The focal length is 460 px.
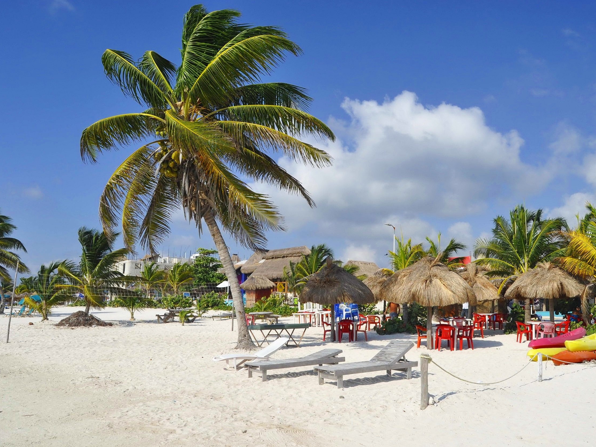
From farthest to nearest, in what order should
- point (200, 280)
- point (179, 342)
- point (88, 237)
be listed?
point (200, 280) > point (88, 237) > point (179, 342)

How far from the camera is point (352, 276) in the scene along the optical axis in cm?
1355

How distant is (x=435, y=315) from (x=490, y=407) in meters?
12.8

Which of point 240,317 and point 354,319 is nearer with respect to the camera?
point 240,317

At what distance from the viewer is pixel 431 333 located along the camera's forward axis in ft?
39.3

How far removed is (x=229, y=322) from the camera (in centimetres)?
2118

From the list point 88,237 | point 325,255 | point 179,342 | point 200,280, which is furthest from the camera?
point 200,280

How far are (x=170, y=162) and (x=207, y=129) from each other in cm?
214

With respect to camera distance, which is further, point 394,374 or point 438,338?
point 438,338

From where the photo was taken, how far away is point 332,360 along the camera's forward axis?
895 centimetres

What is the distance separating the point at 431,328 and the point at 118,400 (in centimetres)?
807

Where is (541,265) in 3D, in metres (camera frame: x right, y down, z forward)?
(7.88, 1.35, 14.95)

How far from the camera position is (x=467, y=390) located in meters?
7.27

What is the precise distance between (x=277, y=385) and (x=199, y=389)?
4.22ft

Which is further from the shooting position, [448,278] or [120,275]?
[120,275]

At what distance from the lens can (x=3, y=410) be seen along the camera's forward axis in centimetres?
606

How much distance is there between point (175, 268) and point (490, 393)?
27.5 meters

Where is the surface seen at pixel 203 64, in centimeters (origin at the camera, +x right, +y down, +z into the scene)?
(-208, -350, 1013)

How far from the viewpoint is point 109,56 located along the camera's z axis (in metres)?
10.4

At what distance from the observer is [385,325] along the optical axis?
15.4 meters

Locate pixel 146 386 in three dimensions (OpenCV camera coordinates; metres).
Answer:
(-2.55, 2.73, 7.68)

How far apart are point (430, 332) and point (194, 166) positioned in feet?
24.0

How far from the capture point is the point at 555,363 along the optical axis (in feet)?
32.3
